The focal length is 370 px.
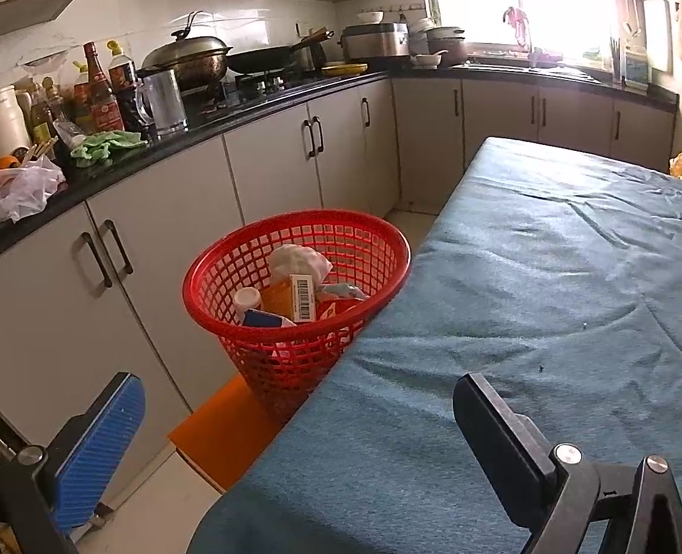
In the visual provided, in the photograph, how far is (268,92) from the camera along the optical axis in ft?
3.49

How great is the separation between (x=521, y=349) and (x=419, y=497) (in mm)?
120

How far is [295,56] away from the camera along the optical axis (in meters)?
1.25

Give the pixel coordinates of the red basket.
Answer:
(207, 290)

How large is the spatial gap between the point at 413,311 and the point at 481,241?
12.0 cm

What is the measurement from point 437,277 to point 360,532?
203 millimetres

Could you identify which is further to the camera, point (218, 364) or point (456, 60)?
point (456, 60)

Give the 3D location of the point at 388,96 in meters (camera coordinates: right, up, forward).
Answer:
(0.245, 0.864, 1.607)

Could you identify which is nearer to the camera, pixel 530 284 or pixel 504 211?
pixel 530 284

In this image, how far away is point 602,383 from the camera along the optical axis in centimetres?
18.6

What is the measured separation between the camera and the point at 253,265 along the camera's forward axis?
1.344ft

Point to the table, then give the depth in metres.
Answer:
(571, 290), 0.263 metres

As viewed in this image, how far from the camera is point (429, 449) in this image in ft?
0.57

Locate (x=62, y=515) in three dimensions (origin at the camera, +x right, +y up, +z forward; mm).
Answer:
(-57, -53, 49)

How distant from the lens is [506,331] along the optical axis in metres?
0.24

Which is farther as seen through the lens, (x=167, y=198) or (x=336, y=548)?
(x=167, y=198)

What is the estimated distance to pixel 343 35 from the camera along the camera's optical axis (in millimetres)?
1573

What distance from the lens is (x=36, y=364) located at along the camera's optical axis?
511 millimetres

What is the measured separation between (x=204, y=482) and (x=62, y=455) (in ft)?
3.15
